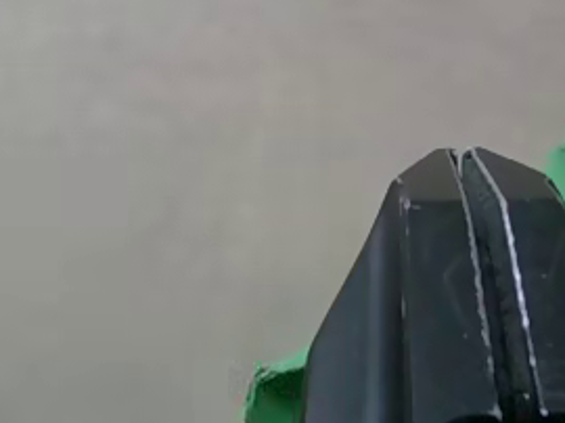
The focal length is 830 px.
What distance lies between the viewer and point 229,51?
0.563 feet

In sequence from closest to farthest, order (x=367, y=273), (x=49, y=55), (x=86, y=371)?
(x=367, y=273) → (x=86, y=371) → (x=49, y=55)

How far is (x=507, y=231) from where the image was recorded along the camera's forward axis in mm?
70

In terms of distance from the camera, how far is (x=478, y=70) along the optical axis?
6.89 inches

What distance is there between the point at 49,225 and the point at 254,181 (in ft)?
0.119

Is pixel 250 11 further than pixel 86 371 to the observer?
Yes

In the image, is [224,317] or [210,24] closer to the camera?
[224,317]

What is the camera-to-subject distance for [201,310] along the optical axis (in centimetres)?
14.2

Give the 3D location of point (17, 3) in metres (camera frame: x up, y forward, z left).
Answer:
(0.043, 0.173, 0.054)

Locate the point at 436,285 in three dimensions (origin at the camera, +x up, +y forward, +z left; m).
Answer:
(-0.006, 0.067, -0.012)

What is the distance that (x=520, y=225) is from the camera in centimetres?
7.1

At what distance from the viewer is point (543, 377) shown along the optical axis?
60 millimetres

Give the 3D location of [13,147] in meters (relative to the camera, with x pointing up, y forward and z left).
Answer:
(0.012, 0.155, 0.048)

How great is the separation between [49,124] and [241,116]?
35mm

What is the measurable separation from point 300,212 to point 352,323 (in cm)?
8.6

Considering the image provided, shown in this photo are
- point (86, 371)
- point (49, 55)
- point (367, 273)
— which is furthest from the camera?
point (49, 55)

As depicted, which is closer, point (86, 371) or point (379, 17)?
point (86, 371)

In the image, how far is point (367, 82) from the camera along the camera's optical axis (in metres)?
0.171

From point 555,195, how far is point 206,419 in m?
0.076

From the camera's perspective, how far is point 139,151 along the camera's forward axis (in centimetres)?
15.7

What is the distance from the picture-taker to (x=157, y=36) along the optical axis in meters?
0.172

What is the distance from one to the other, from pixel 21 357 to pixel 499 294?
3.60 inches
